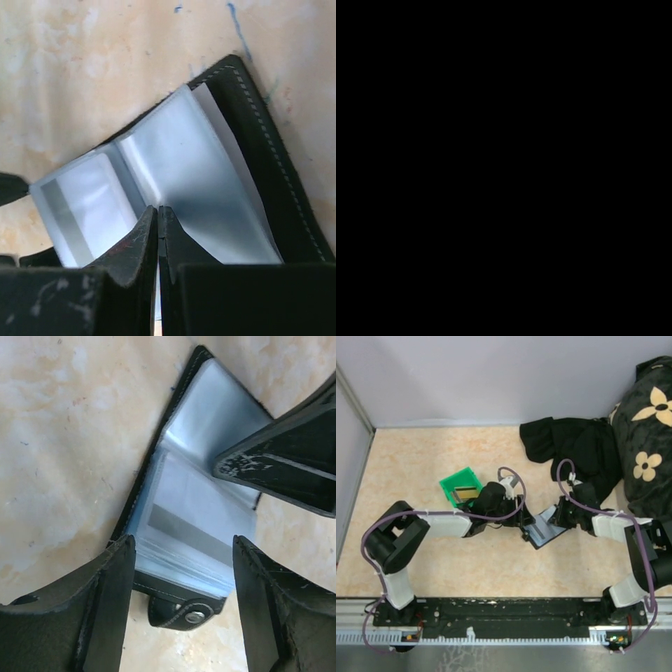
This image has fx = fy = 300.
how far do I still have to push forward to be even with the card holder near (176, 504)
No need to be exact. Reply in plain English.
In the gripper's forward direction, the gap from the tips to the card holder near (176, 504) measures 3 cm.
